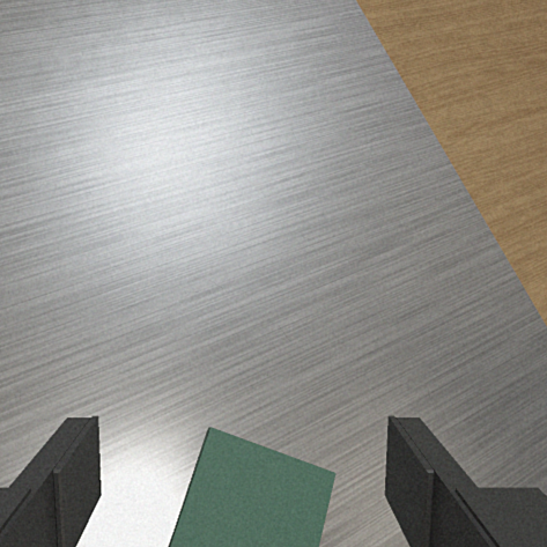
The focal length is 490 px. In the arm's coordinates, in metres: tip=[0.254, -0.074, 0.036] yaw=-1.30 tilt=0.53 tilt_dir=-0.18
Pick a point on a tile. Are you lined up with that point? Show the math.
Tile: pixel (251, 502)
Going straight down, the gripper lands at: (184, 450)
Gap right in the picture ≈ 0.032 m
Gap up in the picture ≈ -0.024 m
Picture right, in the arm's axes = (cos(yaw), sin(yaw)) = (cos(-1.30), sin(-1.30)) = (0.267, -0.964)
Picture up, in the arm's axes = (-sin(yaw), cos(yaw)) = (0.964, 0.267)
Move = gap right × picture right + gap up × picture up = 0.032 × (0.267, -0.964) + (-0.024) × (0.964, 0.267) = (-0.015, -0.037) m
Target = tip + move = (0.254, -0.074) + (-0.015, -0.037) = (0.239, -0.111) m
Distance to move = √((-0.015)² + (-0.037)²) = 0.040 m
Lined up (within 0.02 m)? 0.040 ≥ 0.02, so no
